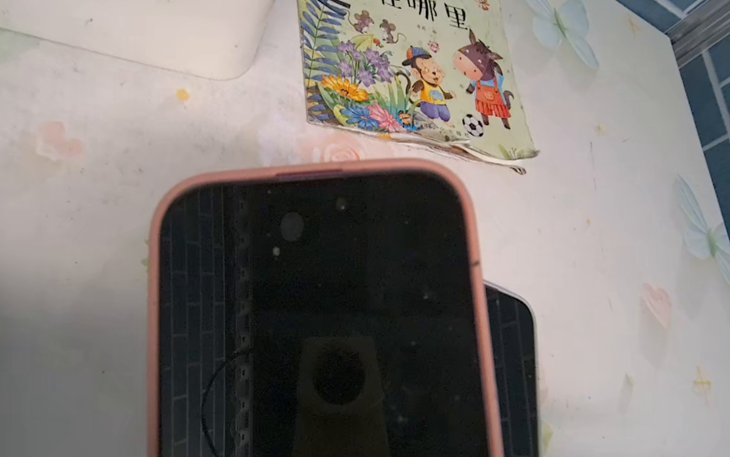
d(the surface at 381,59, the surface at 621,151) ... 10.2 inches
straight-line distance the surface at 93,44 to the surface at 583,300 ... 12.7 inches
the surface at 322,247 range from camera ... 3.5 inches
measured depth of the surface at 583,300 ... 12.5 inches
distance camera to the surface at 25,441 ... 5.1 inches
